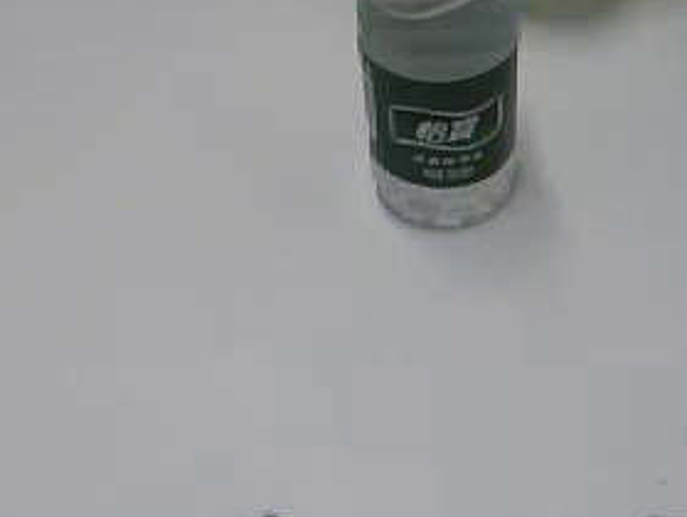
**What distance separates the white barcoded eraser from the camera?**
No white barcoded eraser in view, so I can't say.

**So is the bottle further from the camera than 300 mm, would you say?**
Yes

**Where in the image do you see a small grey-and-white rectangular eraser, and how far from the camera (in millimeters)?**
I can't find the small grey-and-white rectangular eraser in this picture.

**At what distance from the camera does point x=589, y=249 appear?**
465 mm

